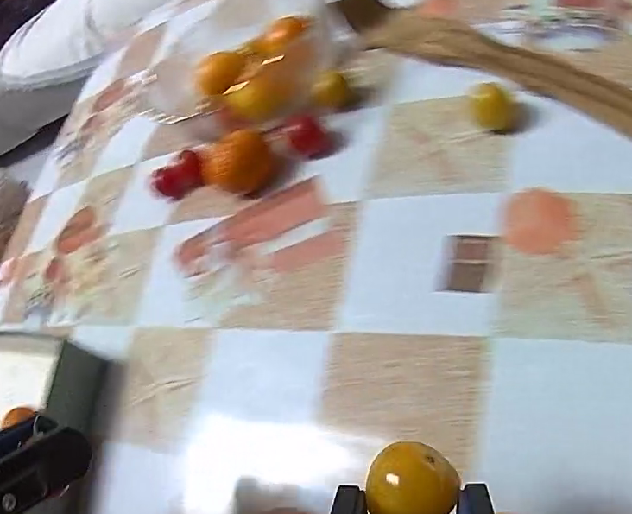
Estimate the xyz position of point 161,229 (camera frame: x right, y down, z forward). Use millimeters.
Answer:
(-94, -19, 316)

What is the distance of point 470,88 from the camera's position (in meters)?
0.250

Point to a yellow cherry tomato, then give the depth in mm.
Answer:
(412, 487), 106 mm

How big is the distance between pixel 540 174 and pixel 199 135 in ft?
0.613

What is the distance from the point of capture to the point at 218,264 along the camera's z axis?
0.273m

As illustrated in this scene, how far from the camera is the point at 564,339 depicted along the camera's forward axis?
16.8 centimetres

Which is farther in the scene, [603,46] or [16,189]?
[16,189]

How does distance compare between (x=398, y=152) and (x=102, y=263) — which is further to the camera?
(x=102, y=263)

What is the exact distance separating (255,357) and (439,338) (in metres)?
0.084

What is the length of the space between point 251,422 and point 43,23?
173.0 cm

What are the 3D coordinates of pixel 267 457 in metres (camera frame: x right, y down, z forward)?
(-0.021, 0.080, 0.204)

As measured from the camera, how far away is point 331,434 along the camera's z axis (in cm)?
19.5

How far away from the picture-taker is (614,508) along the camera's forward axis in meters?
0.132

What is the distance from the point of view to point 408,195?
232mm

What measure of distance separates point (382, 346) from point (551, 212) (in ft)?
0.281

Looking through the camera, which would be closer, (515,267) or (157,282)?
(515,267)

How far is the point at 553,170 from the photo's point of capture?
20.3 cm

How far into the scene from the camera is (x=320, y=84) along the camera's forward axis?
27.9 centimetres
